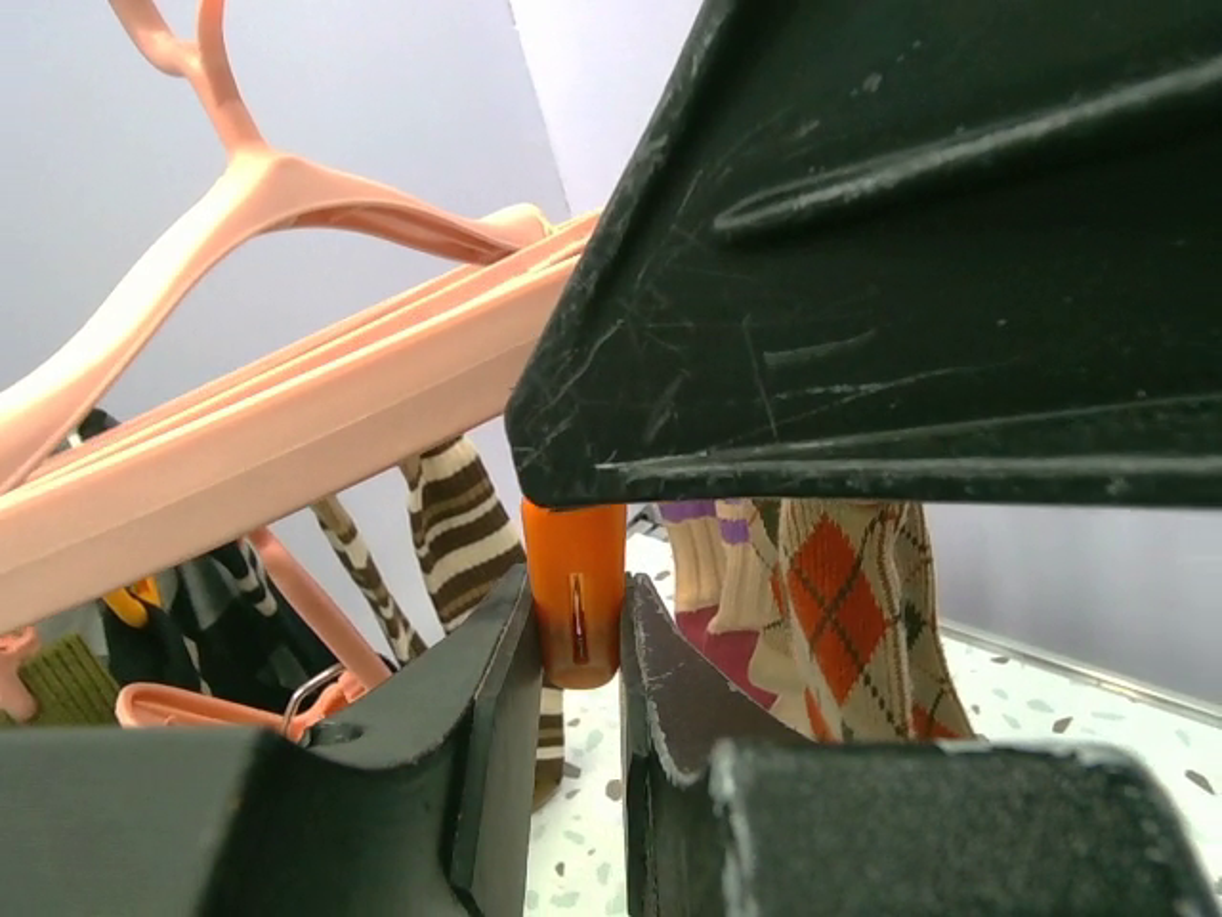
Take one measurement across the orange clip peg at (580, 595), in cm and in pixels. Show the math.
Physical size ≈ 1.4 cm
Endpoints: (533, 595), (623, 595)
Size in pixels = 623 - 533 = 90 px
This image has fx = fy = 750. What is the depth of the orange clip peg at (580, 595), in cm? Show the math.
Distance = focal length * physical size / size in pixels = 750 * 1.4 / 90 = 11.7 cm
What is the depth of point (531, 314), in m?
0.11
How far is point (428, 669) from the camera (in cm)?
9.2
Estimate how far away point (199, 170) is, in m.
0.53
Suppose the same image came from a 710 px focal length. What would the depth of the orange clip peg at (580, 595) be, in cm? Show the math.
Distance = focal length * physical size / size in pixels = 710 * 1.4 / 90 = 11.0 cm
